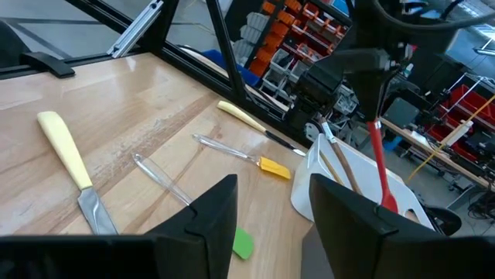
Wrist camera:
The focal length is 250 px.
> Quick check: fingertips to the pale-handled knife @ (54, 126), along the approach axis, how far? Give it in centimeters. A rough figure will do. Spell it out.
Fifteen centimetres
> Is the pale-handled knife @ (54, 126) right of the gripper or left of it?
Left
> Estimate the distance from the fingertips to the red spoon. Give it in centimeters. A rough figure will do. Spell it out.
Twenty-nine centimetres
